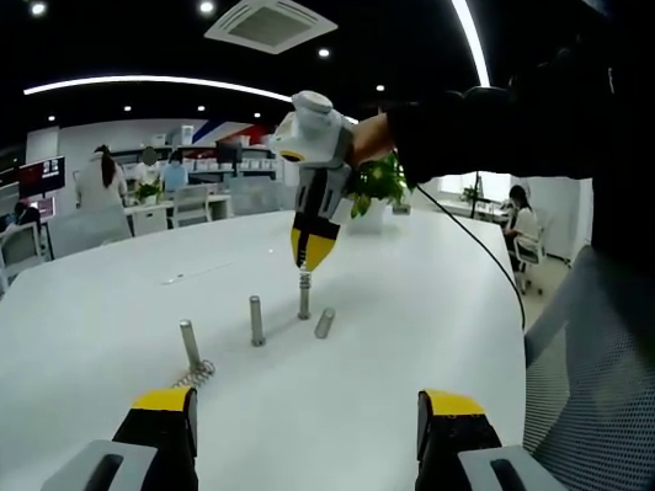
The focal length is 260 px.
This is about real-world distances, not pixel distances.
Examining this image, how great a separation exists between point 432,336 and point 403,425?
0.500 ft

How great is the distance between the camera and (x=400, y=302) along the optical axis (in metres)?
0.40

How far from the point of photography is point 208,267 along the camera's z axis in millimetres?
518

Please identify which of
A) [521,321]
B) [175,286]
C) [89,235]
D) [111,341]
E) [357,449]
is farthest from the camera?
[89,235]

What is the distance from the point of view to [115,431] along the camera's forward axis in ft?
0.38

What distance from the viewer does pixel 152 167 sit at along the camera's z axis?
4249mm

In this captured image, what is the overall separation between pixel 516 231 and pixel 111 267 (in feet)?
11.66

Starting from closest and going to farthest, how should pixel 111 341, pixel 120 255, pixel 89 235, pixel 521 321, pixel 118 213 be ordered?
1. pixel 111 341
2. pixel 521 321
3. pixel 120 255
4. pixel 89 235
5. pixel 118 213

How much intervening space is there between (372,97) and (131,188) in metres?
5.27

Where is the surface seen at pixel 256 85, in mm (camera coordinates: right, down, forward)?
(-1251, -3030, 4079)

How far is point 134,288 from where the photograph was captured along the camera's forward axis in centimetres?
39.4

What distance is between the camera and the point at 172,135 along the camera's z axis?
461.8 cm

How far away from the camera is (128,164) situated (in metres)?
3.91

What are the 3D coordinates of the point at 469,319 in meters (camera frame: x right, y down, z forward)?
(0.217, 0.106, 0.341)

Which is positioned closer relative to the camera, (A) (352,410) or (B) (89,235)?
(A) (352,410)

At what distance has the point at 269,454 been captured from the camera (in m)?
0.14

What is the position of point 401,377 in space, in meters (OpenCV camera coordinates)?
(0.076, 0.129, 0.228)

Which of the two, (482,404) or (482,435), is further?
(482,404)

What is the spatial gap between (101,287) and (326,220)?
48.1cm

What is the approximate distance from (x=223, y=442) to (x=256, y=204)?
2.38 meters

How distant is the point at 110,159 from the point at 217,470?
255.3 cm

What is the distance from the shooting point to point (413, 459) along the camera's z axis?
5.24 inches

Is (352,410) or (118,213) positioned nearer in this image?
(352,410)
